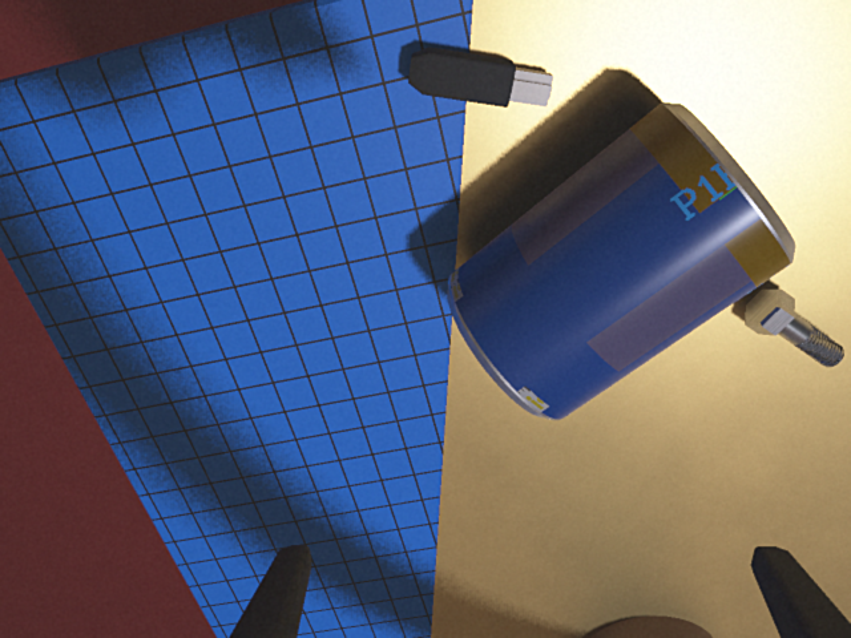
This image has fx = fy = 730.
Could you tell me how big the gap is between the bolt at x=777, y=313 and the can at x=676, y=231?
3.8 centimetres

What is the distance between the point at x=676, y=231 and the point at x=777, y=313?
10.3 centimetres

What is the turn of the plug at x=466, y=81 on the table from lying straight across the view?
8°

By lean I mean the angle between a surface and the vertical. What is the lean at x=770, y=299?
1°

